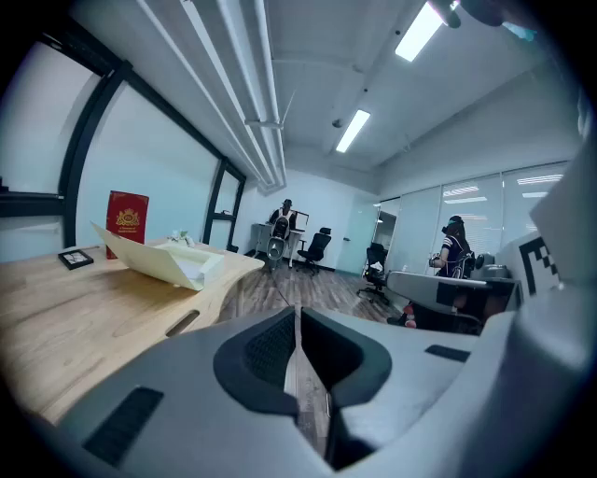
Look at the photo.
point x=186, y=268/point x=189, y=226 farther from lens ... Point x=189, y=226
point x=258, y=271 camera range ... 8.6 ft
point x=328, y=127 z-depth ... 8.3 ft
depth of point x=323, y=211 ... 12.1 ft
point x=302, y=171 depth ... 12.0 ft
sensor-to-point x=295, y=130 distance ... 9.5 ft
